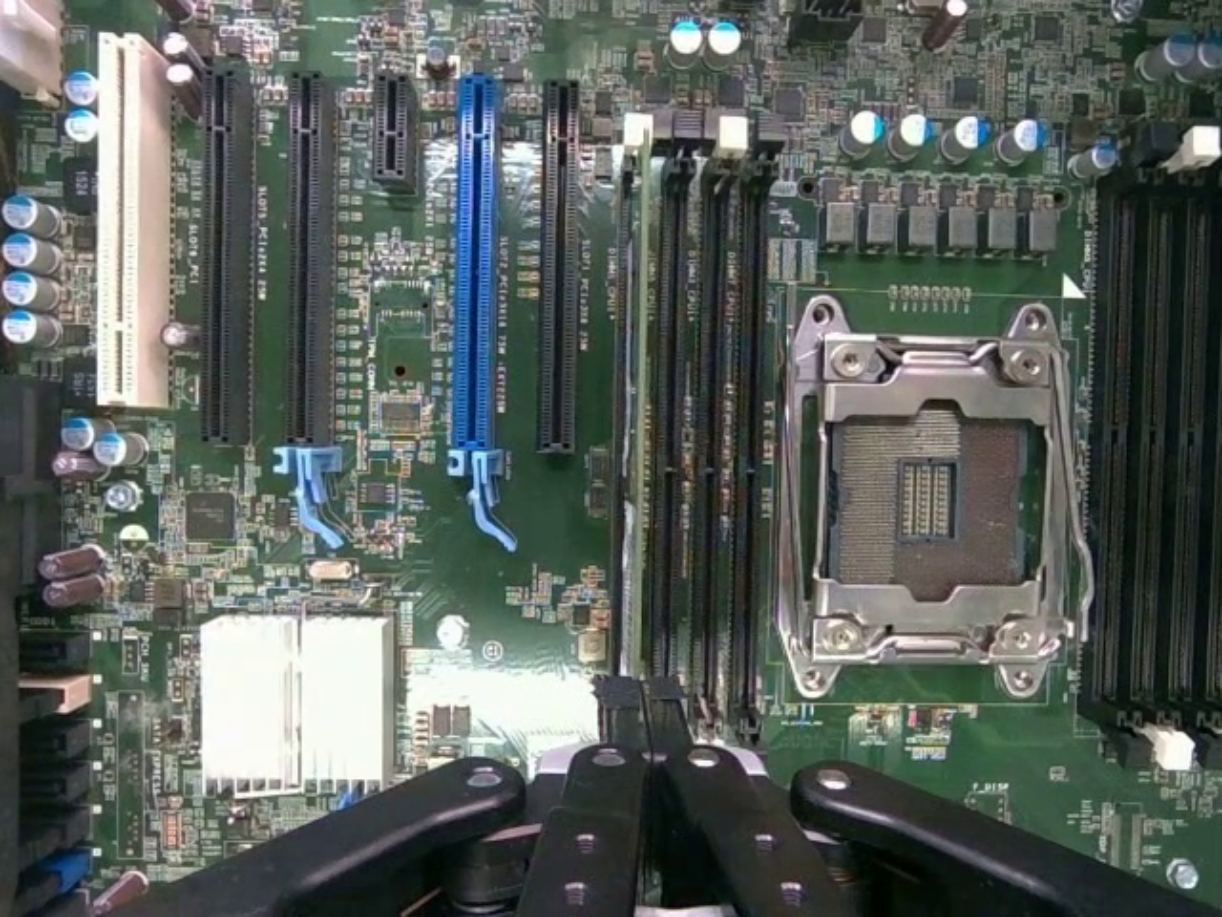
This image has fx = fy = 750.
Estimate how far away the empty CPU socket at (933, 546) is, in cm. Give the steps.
Physical span ≈ 8.2 cm
Edges: (933, 337), (933, 660)
Apparent span = 660 - 337 = 323 px
Distance from the camera = focal length × physical span / apparent span = 750 × 8.2 / 323 = 19.0 cm
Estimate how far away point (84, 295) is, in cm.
18.5
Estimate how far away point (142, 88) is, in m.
0.174
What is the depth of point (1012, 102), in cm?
19.3
